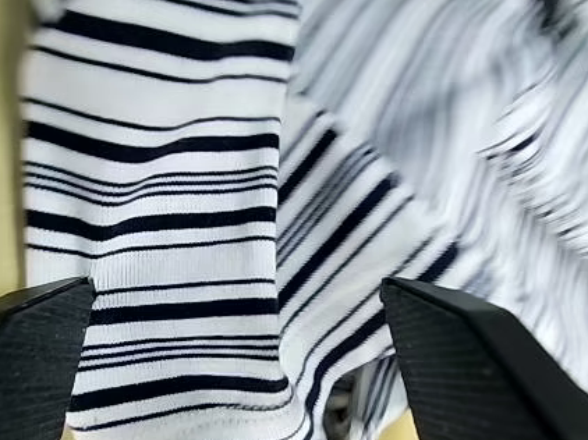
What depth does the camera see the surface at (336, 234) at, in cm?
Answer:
13 centimeters
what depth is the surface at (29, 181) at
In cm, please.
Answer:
9 centimeters
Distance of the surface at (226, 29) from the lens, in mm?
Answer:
104 millimeters
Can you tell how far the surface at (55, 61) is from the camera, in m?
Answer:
0.09 meters
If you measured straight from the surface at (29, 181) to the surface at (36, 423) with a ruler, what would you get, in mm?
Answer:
52 millimeters
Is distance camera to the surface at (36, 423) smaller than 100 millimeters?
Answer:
yes
